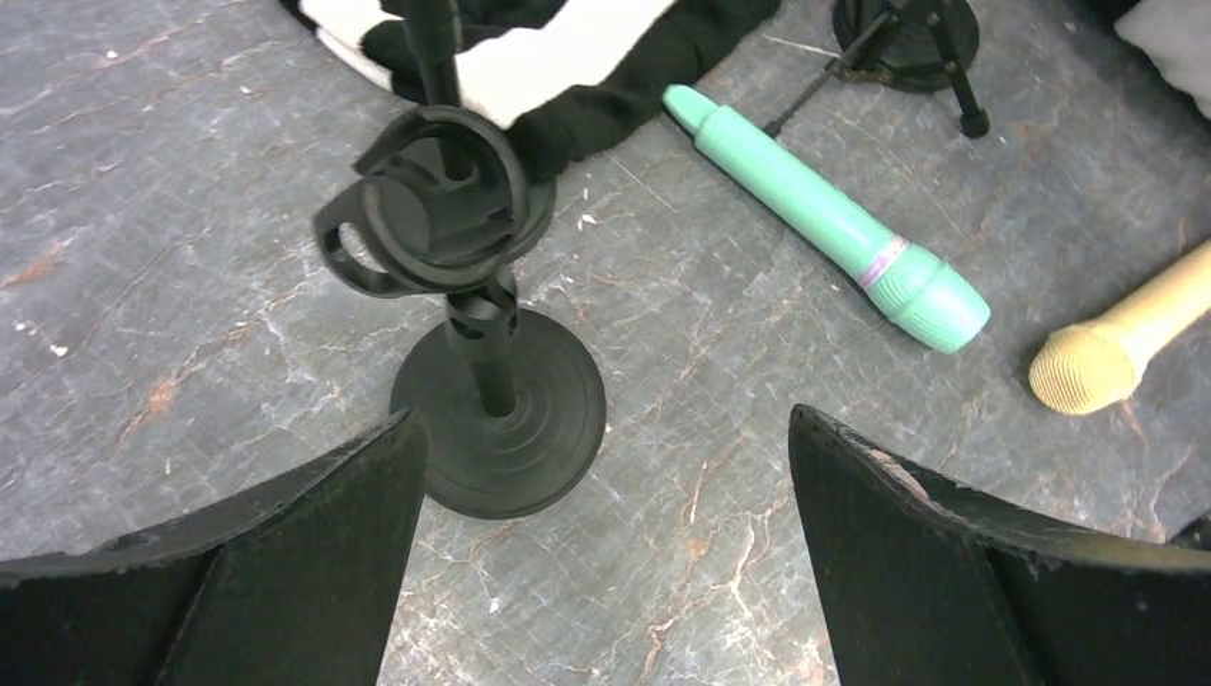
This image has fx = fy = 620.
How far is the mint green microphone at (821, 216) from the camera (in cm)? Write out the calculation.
Actual span ≈ 23.2 cm
Edge pixels: (665, 94), (975, 336)
Span in the image = √((975 - 665)² + (336 - 94)²) = 393 px
Distance = focal length × actual span / span in the image = 620 × 23.2 / 393 = 36.6 cm
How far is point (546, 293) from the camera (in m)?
0.357
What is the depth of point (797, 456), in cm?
14.1
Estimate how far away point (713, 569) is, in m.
0.322
